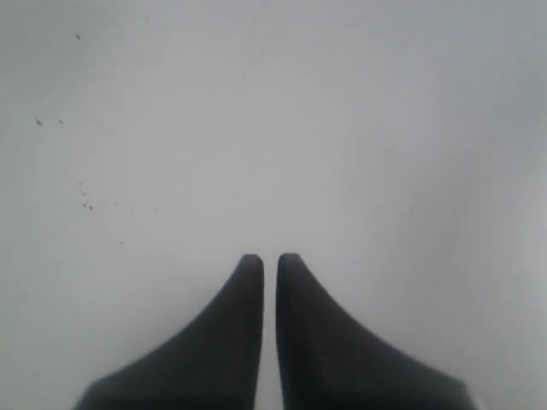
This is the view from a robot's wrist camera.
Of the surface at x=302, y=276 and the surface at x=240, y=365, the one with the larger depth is the surface at x=302, y=276.
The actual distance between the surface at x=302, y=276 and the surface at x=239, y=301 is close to 20 millimetres.
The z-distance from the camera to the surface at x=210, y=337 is 70 millimetres.
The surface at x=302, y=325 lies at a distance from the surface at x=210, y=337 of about 18 millimetres.
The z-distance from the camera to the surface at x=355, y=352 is 66 millimetres.
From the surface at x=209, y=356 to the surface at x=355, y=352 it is 23 millimetres.
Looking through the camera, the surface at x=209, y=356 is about 63 millimetres away.
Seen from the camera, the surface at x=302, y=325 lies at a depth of 77 millimetres.
